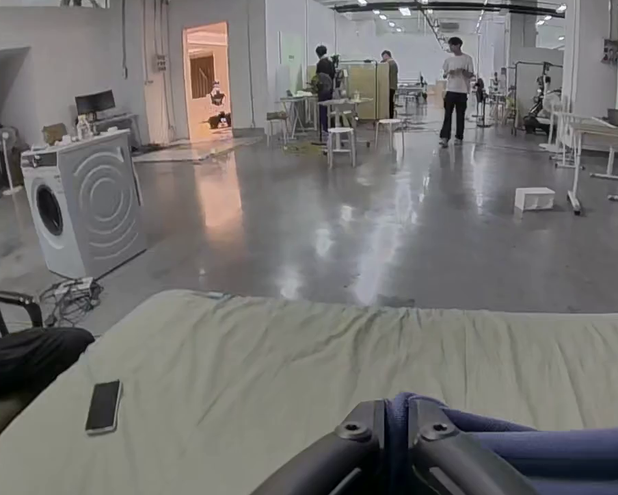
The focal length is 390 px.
Seen from the camera, point x=595, y=2 lies at a depth of 12.0 feet.
Of point x=130, y=83 and point x=557, y=28, the lower depth value goes to point x=557, y=28.
Compared with point x=292, y=361, point x=251, y=31 is farther from the lens by 17.8 feet.
In the real scene, point x=292, y=361 and point x=230, y=194 are separated by 10.8 feet, point to point.
The z-distance from the camera to point x=230, y=194 is 12.9 feet.
Relative to the camera, point x=402, y=202 sits at a depth of 10.7 feet.
